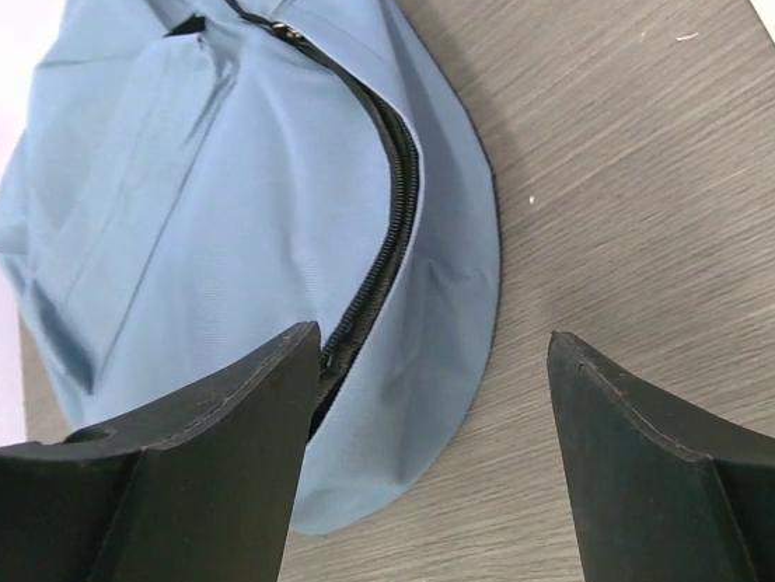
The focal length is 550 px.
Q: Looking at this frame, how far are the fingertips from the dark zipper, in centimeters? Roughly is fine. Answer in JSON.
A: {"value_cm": 6}
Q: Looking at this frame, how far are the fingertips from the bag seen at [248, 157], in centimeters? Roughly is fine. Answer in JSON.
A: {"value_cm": 15}
